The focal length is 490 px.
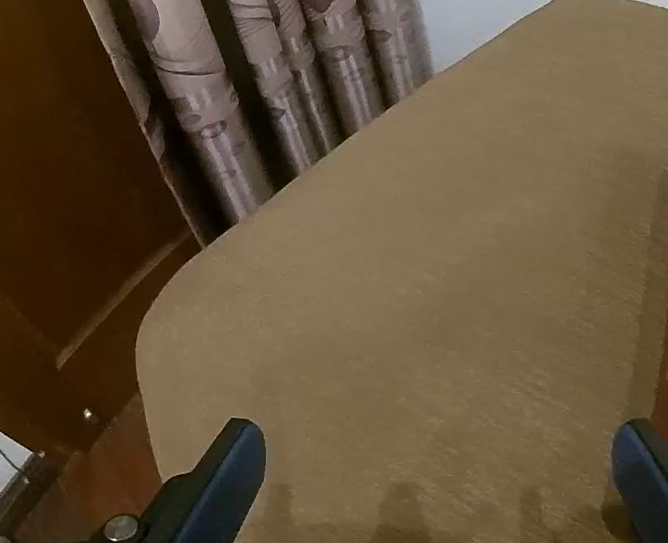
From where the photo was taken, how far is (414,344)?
228mm

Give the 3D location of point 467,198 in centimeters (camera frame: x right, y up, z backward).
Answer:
(7.8, 4.3, -28.3)

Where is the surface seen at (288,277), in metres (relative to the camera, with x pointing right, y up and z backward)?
(-0.026, -0.003, -0.283)

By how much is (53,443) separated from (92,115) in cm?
63.2

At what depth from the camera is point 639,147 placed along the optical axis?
273 mm

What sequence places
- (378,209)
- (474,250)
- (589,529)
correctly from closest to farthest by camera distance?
1. (589,529)
2. (474,250)
3. (378,209)

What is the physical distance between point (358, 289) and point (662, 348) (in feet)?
0.505

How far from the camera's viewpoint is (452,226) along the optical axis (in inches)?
10.69

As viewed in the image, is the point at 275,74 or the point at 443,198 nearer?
the point at 443,198

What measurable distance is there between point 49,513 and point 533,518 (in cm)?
106.8

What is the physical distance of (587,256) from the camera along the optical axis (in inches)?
9.05

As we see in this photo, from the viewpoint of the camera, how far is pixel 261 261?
29.9 centimetres

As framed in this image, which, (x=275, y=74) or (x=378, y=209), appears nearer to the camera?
(x=378, y=209)

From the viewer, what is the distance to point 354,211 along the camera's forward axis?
303 millimetres

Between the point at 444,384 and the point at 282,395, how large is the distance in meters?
0.077

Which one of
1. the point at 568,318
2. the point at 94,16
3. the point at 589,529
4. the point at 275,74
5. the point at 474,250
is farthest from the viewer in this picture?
the point at 275,74

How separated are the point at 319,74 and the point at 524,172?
20.60 inches

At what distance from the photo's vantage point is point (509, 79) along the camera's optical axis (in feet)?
1.201

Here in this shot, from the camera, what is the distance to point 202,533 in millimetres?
79

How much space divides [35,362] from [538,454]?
837 mm

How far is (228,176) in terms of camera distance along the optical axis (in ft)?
2.328

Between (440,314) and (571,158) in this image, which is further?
(571,158)

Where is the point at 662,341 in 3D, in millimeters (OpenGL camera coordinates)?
(146, -31, -186)
